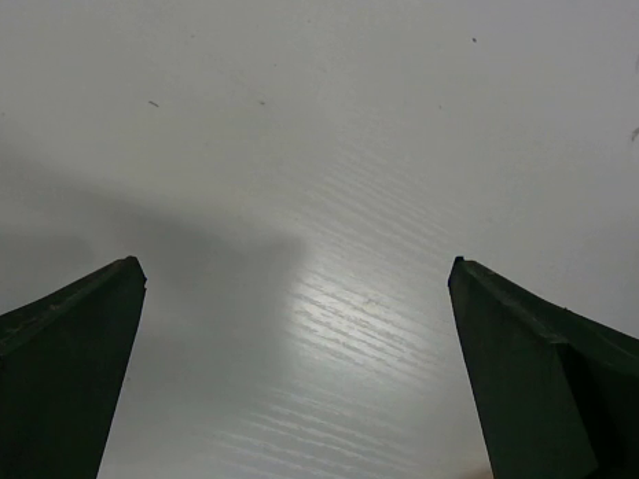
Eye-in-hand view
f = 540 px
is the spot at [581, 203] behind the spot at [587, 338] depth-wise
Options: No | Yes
Yes
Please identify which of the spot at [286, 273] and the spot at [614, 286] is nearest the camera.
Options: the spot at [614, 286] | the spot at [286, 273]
the spot at [286, 273]
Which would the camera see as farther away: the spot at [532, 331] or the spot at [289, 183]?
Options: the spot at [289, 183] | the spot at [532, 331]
the spot at [289, 183]
